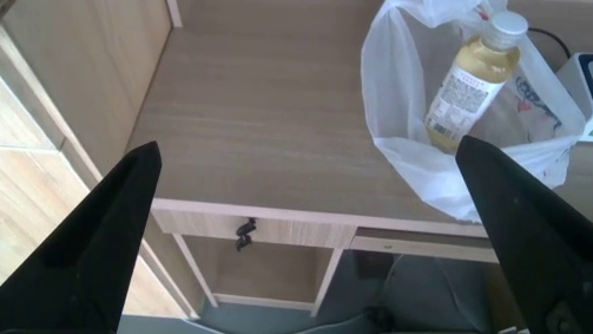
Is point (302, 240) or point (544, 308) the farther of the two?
point (302, 240)

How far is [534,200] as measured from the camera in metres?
0.100

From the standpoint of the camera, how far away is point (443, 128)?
1.659 ft

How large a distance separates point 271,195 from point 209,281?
0.494 metres

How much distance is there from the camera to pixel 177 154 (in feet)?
1.617

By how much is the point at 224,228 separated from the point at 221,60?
0.250 metres

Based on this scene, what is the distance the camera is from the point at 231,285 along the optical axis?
96.3 centimetres

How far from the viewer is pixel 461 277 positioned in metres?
1.129

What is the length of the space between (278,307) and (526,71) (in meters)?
0.810

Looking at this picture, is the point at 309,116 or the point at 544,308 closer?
the point at 544,308

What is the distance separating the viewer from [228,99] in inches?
21.62

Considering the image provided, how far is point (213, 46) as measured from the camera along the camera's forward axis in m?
0.611

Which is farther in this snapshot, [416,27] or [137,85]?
[416,27]

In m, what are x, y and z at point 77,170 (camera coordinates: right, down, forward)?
(-0.226, 0.004, 0.391)

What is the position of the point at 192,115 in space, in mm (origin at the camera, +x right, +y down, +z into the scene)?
(-143, -69, 531)

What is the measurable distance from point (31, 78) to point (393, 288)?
100.6cm

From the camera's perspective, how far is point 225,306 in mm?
1039

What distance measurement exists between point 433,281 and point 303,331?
0.384m

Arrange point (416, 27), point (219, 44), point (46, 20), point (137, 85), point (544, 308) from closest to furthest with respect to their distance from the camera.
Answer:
point (544, 308) < point (46, 20) < point (137, 85) < point (416, 27) < point (219, 44)

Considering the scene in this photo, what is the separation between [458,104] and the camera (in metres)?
0.470

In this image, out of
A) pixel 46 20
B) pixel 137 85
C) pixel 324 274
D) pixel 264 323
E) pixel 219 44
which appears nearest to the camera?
pixel 46 20

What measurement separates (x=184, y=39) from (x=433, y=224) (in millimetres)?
452

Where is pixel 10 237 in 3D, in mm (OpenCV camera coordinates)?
(-422, 104, 553)
